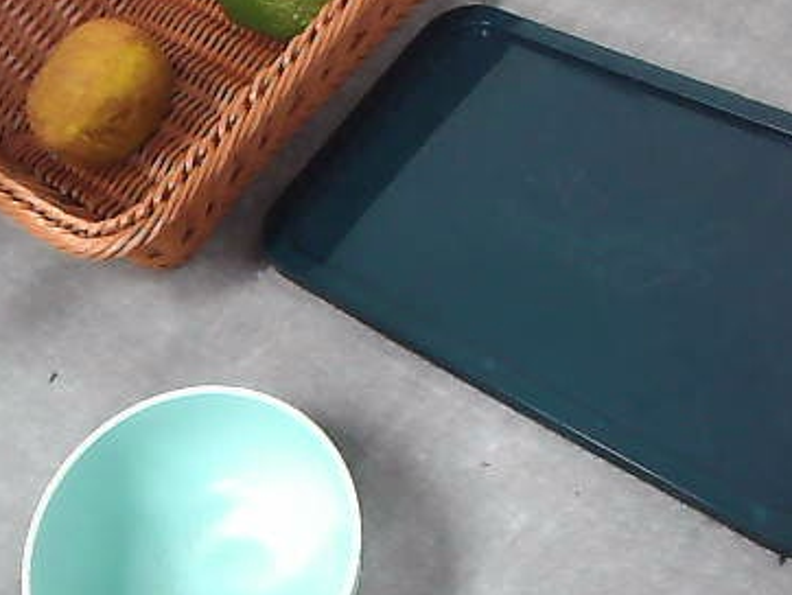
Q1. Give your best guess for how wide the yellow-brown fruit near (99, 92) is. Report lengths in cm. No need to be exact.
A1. about 6 cm

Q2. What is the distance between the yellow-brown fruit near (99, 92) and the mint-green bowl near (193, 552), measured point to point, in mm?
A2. about 213 mm

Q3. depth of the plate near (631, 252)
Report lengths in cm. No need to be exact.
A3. about 39 cm

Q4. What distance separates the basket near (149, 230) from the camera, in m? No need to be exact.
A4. about 0.39 m

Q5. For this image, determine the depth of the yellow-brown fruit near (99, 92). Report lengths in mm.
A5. about 446 mm

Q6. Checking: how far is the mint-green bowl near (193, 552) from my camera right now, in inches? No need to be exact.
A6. about 15 in

